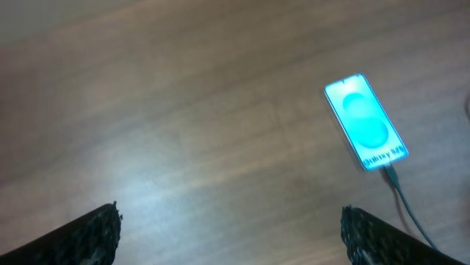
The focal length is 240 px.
End to end, the phone spans about 0.147 m.
The phone is roughly 0.071 m across.
